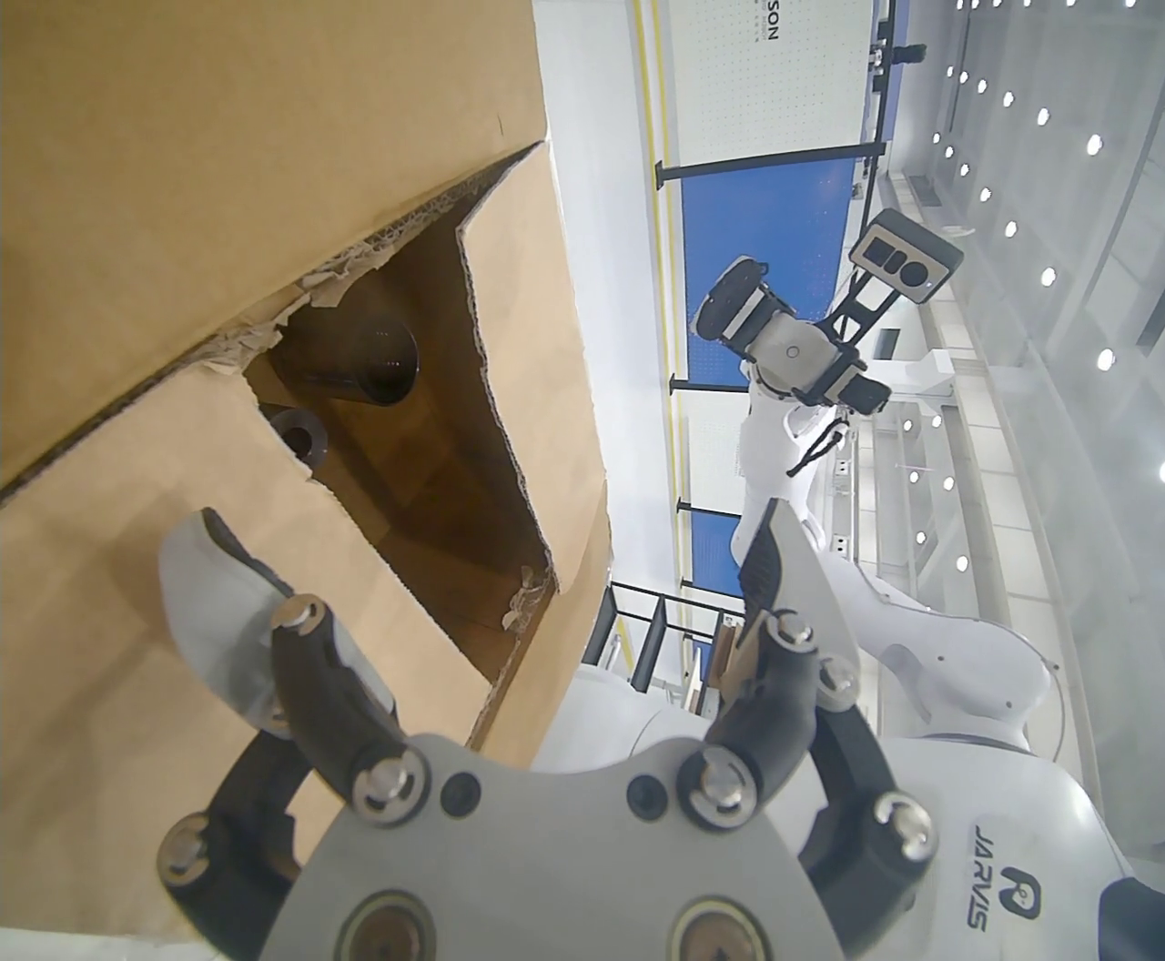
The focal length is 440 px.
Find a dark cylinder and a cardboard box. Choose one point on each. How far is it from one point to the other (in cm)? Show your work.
Dark cylinder: at (325, 355), depth ≈ 22.5 cm
Cardboard box: at (212, 171), depth ≈ 7.7 cm
Offset across the image ≈ 5.7 cm
Depth offset = 22.5 - 7.7 = 14.8 cm
Straight-line distance = sqrt(offset across the image^2 + depth offset^2) = sqrt(5.7^2 + 14.8^2) = 15.9 cm
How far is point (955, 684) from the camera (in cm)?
43.5
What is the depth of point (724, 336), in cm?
32.2
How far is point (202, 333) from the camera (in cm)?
8.4
